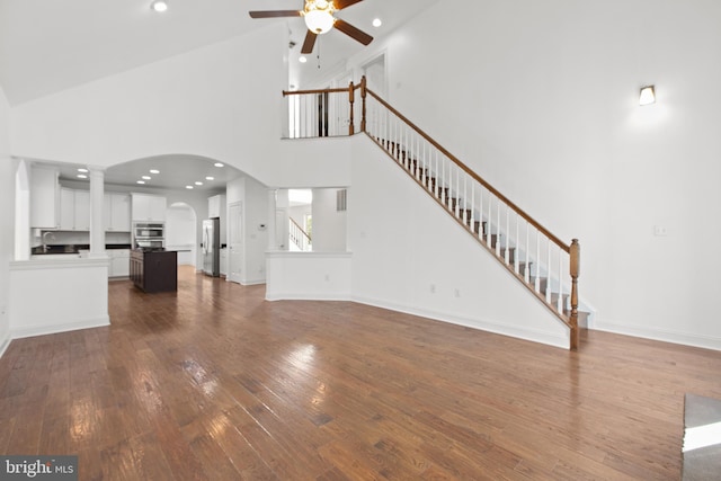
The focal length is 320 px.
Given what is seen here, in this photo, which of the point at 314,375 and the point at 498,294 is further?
the point at 498,294

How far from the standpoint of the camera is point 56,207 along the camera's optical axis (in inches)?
277

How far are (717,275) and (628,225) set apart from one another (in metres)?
0.93

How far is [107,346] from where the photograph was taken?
3.61m

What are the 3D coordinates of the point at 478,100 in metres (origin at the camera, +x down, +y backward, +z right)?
(-2.38, -5.50, 2.01)

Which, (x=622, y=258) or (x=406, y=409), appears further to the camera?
(x=622, y=258)

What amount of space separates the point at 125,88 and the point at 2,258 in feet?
8.44

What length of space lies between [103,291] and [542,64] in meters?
6.97

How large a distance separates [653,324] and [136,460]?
520 centimetres

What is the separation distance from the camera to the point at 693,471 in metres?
1.13

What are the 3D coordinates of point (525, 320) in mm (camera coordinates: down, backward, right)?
(967, -3902, 1994)

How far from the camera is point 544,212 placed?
467cm

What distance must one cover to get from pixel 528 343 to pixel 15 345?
5.80 meters

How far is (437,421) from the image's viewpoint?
6.99 feet

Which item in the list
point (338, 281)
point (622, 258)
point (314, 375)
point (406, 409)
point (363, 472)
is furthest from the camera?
point (338, 281)

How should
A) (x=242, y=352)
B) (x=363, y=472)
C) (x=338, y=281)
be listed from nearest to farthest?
(x=363, y=472)
(x=242, y=352)
(x=338, y=281)

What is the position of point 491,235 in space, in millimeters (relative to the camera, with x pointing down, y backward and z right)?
(-66, -4766, 1937)

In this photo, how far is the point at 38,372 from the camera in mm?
2904

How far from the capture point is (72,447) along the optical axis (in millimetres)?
1850

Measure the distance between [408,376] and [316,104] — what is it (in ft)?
20.7

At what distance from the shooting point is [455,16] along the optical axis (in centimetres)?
587

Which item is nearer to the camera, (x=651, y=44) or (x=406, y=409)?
(x=406, y=409)

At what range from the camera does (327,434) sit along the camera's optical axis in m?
1.99
